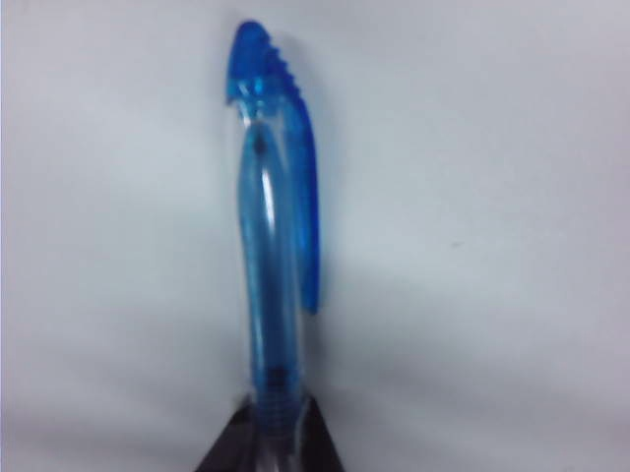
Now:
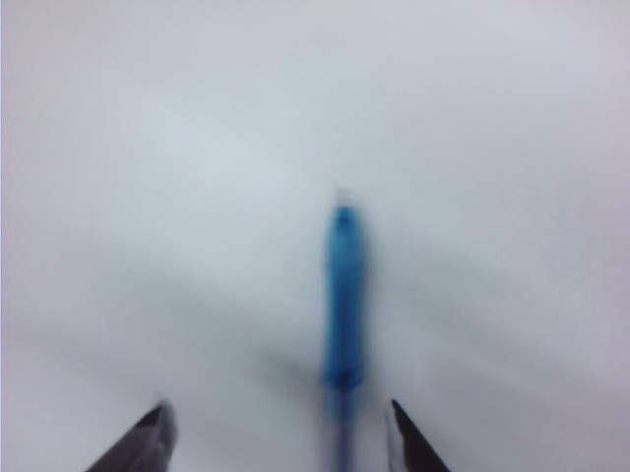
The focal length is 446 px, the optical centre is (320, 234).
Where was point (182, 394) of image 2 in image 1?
out of view
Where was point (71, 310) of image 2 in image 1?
out of view
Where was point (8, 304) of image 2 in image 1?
out of view
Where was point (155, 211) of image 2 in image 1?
out of view
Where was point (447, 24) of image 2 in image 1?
out of view
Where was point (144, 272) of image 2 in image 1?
out of view
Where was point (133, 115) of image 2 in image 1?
out of view
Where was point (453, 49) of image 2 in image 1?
out of view
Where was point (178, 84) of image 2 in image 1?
out of view
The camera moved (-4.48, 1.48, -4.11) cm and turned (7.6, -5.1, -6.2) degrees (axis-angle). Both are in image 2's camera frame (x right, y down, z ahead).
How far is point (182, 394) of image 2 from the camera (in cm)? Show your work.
Match in image 1: out of view, so can't triangulate
Depth ≈ 15.5 cm
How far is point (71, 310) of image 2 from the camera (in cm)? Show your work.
Match in image 1: out of view, so can't triangulate
Depth ≈ 15.5 cm
